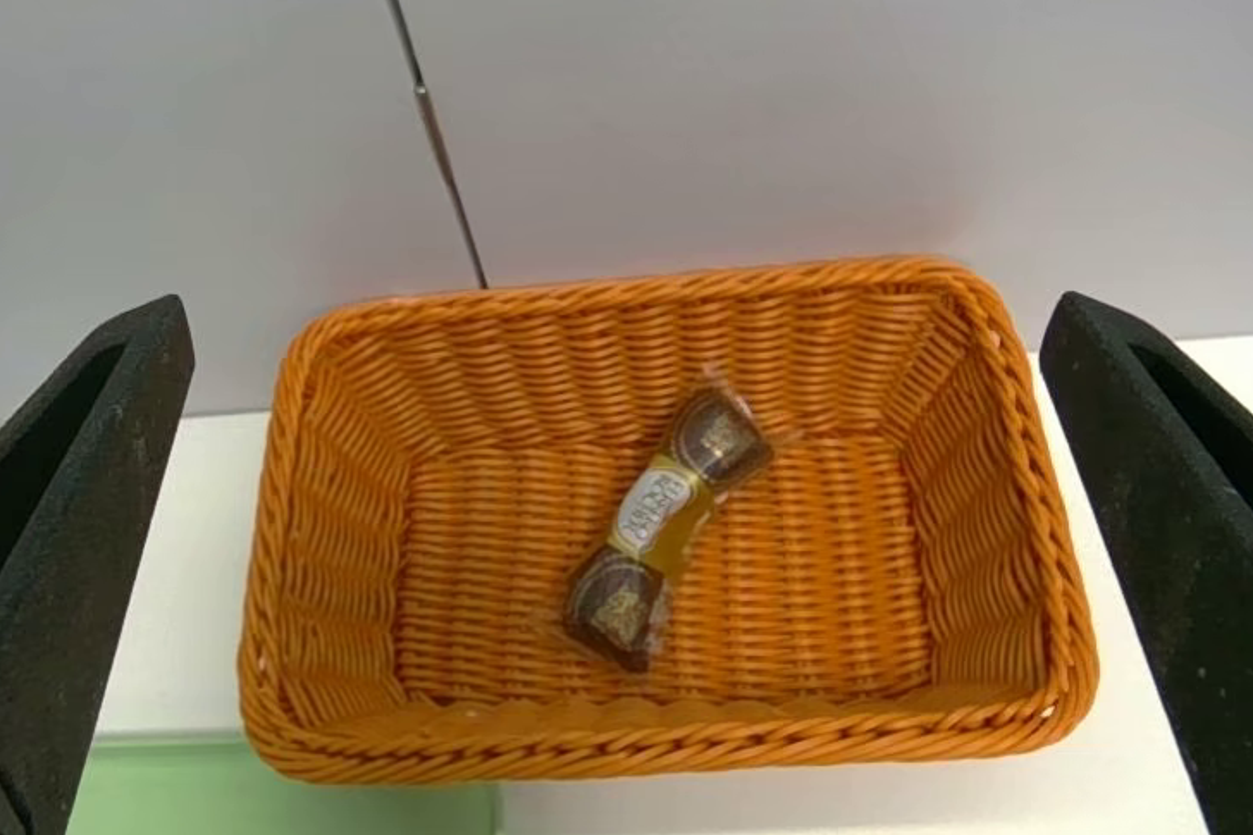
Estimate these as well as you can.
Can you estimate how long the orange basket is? 29.5 cm
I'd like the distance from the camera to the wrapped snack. 44.6 cm
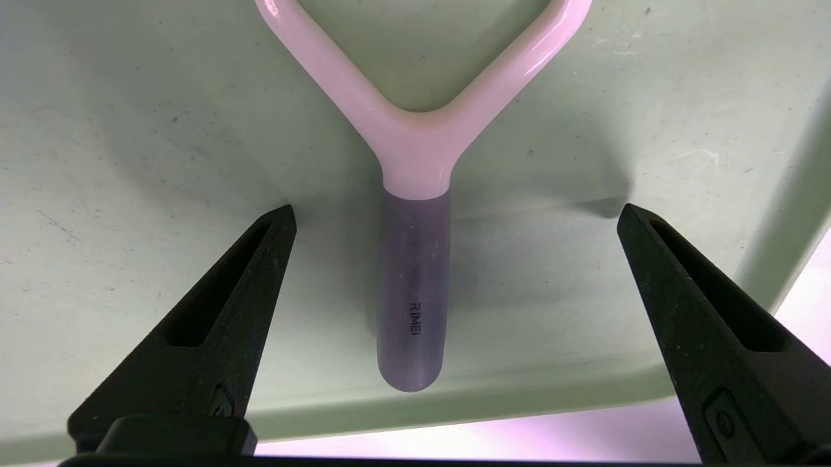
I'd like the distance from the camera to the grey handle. 12.0 cm
